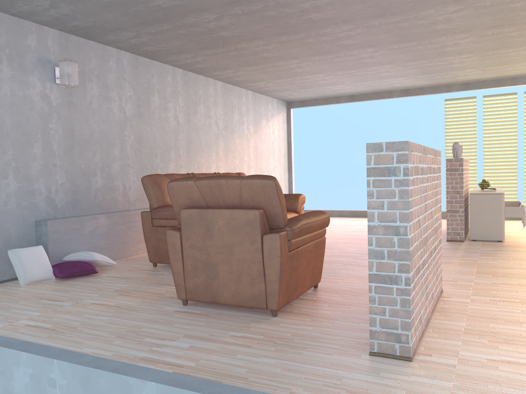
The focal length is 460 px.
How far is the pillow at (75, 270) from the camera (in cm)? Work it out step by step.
Opposite edges: (53, 273), (95, 267)
Real span ≈ 40.9 cm
Span in the image = √((95 - 53)² + (273 - 267)²) = 42 px
Distance = focal length · real span / span in the image = 460 · 40.9 / 42 = 448.0 cm
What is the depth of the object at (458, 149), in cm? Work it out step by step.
Opposite edges: (457, 142), (457, 158)
Real span ≈ 21.7 cm
Span in the image = 158 - 142 = 16 px
Distance = focal length · real span / span in the image = 460 · 21.7 / 16 = 623.9 cm
